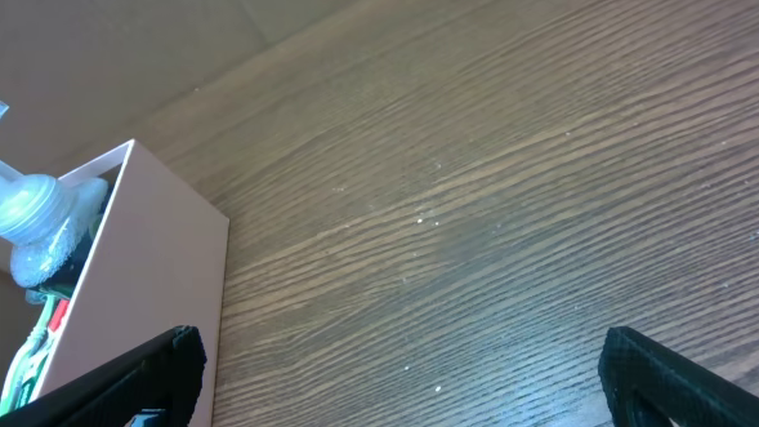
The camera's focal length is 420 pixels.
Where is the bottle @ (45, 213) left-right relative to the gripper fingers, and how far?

left: 20.9 cm

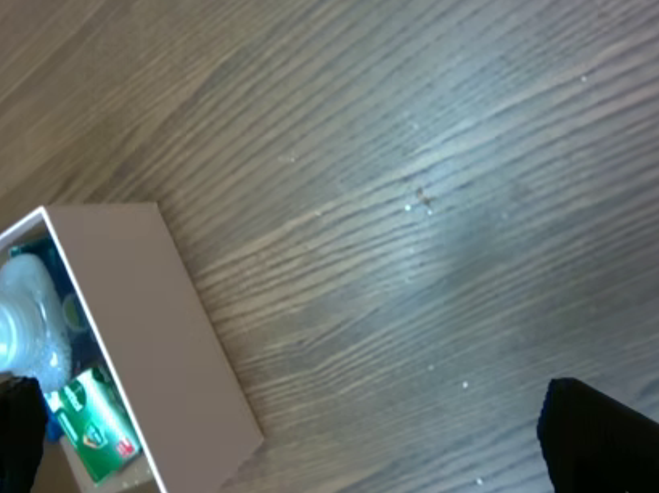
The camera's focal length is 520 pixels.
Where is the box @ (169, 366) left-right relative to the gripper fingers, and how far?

left: 7.0 cm

